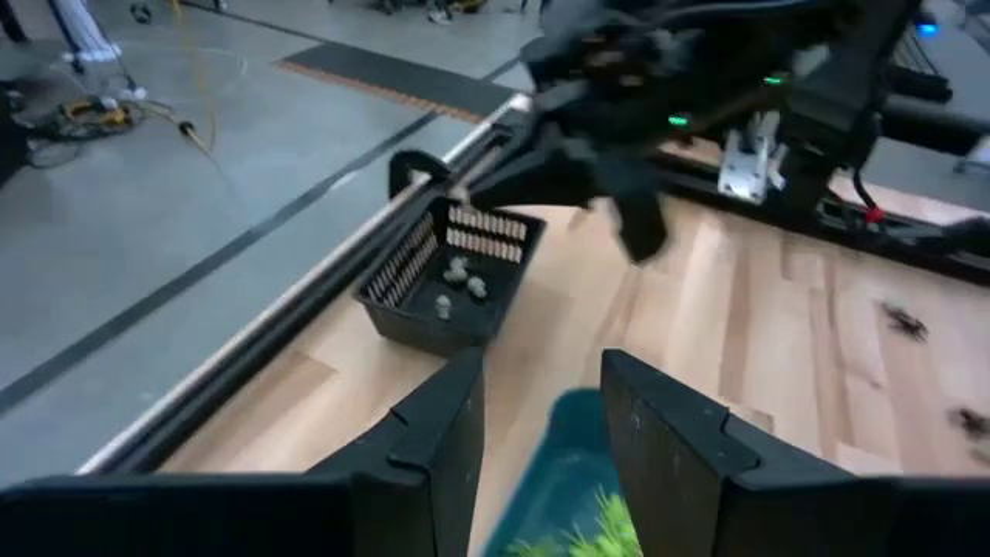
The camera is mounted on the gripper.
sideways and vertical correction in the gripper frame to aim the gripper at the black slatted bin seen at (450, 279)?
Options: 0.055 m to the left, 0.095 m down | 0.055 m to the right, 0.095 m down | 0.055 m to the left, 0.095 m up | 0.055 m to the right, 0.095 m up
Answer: 0.055 m to the left, 0.095 m down
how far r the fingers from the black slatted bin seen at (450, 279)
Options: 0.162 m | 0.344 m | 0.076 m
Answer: 0.344 m
